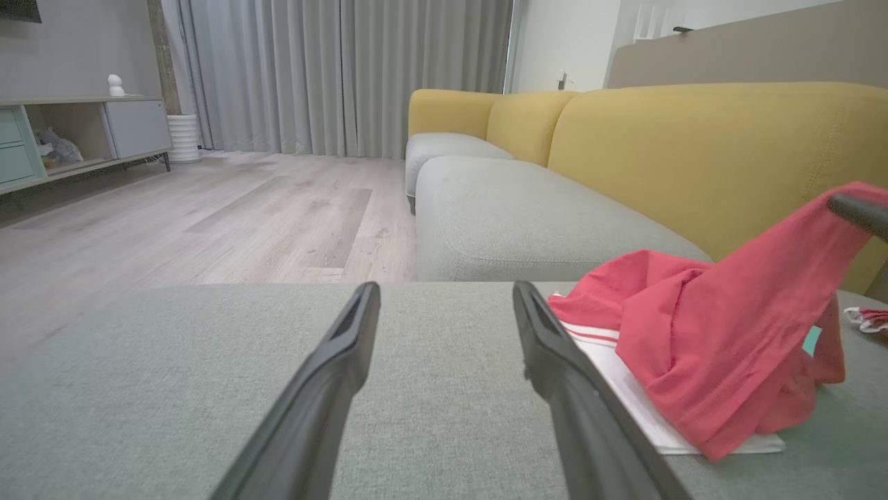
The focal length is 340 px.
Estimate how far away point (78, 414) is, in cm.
20.8
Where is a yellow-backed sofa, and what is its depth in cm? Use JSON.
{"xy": [694, 146], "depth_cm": 77.1}
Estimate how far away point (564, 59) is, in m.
2.059
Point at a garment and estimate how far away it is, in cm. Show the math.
Location: (707, 340)
Edge pixels: (722, 260), (776, 431)
Apparent size = sqrt((776 - 722)^2 + (431 - 260)^2) = 179 px
Real size: about 11.5 cm
Distance = focal length * real size / apparent size = 340 * 11.5 / 179 = 21.8 cm
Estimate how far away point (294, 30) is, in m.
2.892
